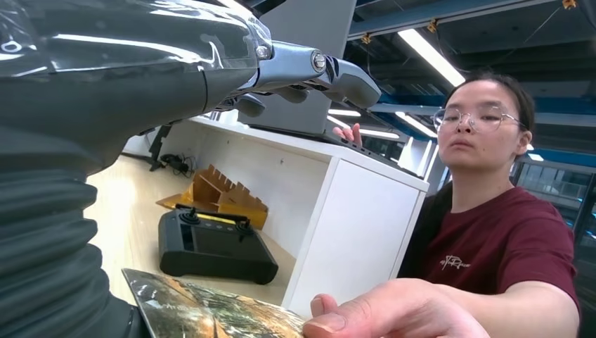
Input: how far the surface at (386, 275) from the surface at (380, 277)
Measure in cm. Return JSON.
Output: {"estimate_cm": 1.2}
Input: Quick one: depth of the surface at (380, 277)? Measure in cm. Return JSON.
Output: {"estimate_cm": 47.5}
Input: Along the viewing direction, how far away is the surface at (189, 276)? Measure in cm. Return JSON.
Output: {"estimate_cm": 43.4}
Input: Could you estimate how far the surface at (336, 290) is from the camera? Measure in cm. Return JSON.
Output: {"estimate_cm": 42.9}
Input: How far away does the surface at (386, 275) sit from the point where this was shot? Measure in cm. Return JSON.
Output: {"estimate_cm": 48.1}
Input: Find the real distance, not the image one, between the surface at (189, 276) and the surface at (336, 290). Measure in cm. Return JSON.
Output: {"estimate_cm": 21.2}
